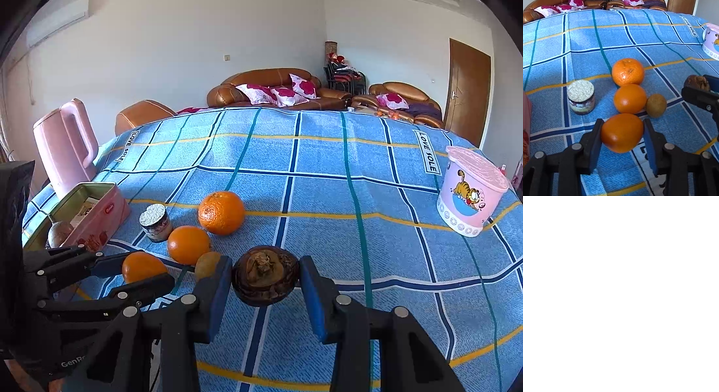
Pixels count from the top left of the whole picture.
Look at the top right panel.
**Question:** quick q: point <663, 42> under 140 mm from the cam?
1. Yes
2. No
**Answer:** 2.

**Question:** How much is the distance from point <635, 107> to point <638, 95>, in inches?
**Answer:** 0.6 in

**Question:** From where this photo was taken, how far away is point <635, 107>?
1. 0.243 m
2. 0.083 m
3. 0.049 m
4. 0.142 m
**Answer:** 4.

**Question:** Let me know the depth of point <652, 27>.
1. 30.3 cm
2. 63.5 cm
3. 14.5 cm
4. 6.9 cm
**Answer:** 1.

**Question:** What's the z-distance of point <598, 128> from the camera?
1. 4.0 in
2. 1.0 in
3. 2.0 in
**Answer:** 1.

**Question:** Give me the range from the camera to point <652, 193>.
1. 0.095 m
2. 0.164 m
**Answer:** 1.

